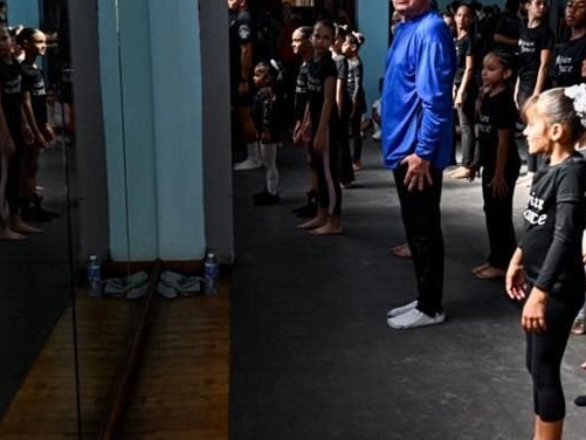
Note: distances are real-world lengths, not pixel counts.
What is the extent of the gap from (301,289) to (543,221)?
2.37m

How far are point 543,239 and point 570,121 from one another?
1.36ft

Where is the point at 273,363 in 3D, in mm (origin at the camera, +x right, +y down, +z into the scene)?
(-90, 653, 4346)

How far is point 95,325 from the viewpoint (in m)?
3.57

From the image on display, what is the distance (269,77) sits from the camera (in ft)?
26.1

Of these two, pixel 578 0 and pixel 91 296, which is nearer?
pixel 91 296

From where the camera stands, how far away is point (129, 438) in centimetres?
365

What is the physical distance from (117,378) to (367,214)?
373cm

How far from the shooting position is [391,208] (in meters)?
7.56

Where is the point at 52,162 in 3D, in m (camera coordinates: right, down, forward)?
(-0.68, -0.16, 2.71)

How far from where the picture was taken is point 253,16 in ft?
30.3

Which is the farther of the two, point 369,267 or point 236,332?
point 369,267

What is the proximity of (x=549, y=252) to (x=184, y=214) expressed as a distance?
287cm

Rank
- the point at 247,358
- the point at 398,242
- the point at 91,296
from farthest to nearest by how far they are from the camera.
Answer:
the point at 398,242, the point at 247,358, the point at 91,296

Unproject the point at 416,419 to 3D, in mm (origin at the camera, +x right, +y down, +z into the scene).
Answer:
(488, 785, 3745)

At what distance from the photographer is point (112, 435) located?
3579mm

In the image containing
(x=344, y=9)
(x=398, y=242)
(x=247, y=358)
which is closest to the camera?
(x=247, y=358)

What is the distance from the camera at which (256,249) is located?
6.35 meters

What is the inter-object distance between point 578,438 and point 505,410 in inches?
12.9

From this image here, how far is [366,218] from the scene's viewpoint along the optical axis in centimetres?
726

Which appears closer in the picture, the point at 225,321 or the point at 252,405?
the point at 252,405

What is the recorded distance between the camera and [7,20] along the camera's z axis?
2.21m

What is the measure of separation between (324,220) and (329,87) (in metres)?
0.99
